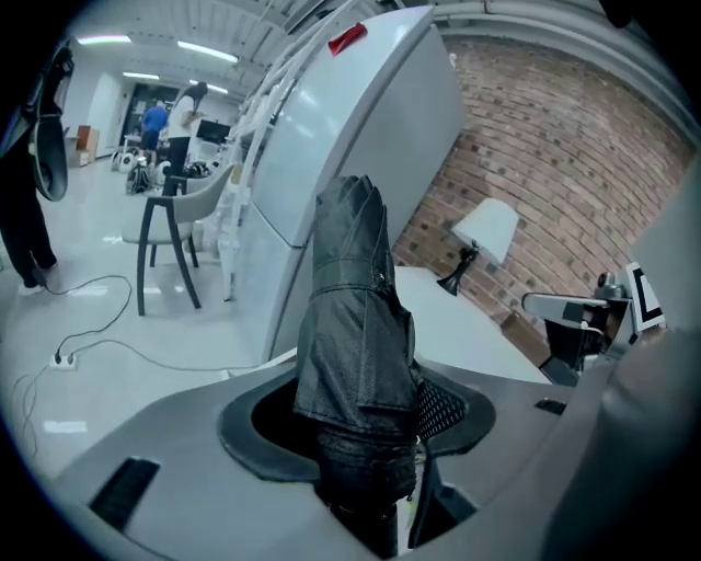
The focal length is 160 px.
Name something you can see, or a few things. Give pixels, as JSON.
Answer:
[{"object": "folded black umbrella", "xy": [351, 319]}]

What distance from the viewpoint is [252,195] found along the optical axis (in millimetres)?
594

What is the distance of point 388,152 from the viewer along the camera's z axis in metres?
0.406

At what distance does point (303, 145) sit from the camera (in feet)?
1.216

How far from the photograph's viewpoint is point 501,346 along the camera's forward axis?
0.370m

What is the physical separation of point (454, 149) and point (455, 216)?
35.3cm

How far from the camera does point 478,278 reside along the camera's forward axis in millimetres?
614

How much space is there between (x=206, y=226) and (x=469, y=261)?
1.723 m

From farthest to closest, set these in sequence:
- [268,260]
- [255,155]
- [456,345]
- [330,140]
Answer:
[255,155]
[268,260]
[330,140]
[456,345]

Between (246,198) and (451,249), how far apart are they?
3.173ft

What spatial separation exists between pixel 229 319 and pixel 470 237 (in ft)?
3.896

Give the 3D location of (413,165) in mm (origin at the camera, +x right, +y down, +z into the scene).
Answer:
(213, -409, 507)

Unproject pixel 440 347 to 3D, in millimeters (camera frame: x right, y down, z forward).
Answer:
(139, 109, 236)

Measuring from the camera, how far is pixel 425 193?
73.3cm

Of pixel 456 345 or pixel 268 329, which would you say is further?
pixel 268 329

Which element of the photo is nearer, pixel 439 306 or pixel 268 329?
pixel 439 306

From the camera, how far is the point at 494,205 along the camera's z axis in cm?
41.5

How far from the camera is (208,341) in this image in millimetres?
645
